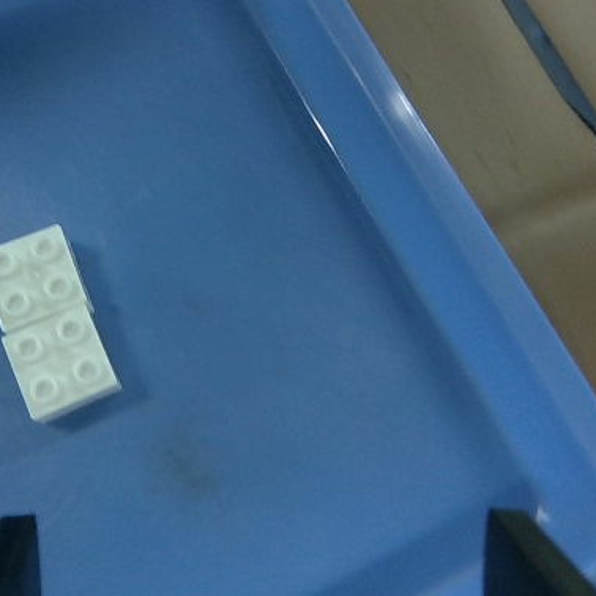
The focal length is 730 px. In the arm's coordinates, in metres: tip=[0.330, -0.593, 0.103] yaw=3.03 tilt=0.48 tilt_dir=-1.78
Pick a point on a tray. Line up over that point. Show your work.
Tray: at (131, 67)
Going straight down, the gripper lands at: (225, 534)
Gap right in the image ≈ -0.035 m
Gap up in the image ≈ 0.187 m
Image right, in the arm's axes = (cos(yaw), sin(yaw)) = (cos(3.03), sin(3.03)) = (-0.994, 0.111)
Image up, in the arm's axes = (-sin(yaw), cos(yaw)) = (-0.111, -0.994)
Move = gap right * image right + gap up * image up = -0.035 * (-0.994, 0.111) + 0.187 * (-0.111, -0.994) = (0.014, -0.190) m
Target = tip + move = (0.330, -0.593) + (0.014, -0.190) = (0.344, -0.783) m
Distance to move = sqrt(0.014^2 + (-0.190)^2) = 0.191 m
Lined up already (within 0.02 m)? 0.191 >= 0.02, so no
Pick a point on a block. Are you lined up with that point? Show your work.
Block: at (59, 358)
Going straight down, the gripper lands at: (225, 534)
Gap right in the image ≈ -0.059 m
Gap up in the image ≈ 0.059 m
Image right, in the arm's axes = (cos(yaw), sin(yaw)) = (cos(3.03), sin(3.03)) = (-0.994, 0.111)
Image up, in the arm's axes = (-sin(yaw), cos(yaw)) = (-0.111, -0.994)
Move = gap right * image right + gap up * image up = -0.059 * (-0.994, 0.111) + 0.059 * (-0.111, -0.994) = (0.052, -0.065) m
Target = tip + move = (0.330, -0.593) + (0.052, -0.065) = (0.382, -0.658) m
Distance to move = sqrt(0.052^2 + (-0.065)^2) = 0.083 m
Lined up (within 0.02 m)? 0.083 >= 0.02, so no
